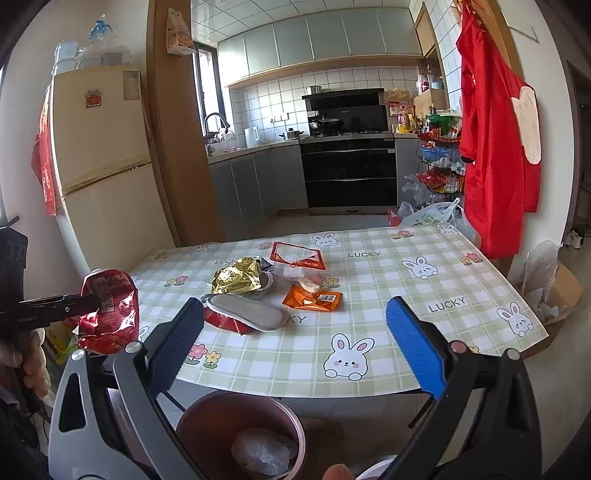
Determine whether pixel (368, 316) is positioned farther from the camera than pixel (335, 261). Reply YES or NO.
NO.
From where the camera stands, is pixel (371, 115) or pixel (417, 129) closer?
Pixel (417, 129).
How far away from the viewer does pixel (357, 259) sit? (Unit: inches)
About 23.7 in.
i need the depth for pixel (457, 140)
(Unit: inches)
About 44.7 in.
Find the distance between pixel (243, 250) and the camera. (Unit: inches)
About 29.9 in.
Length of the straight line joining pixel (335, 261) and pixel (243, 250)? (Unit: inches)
About 12.7 in.
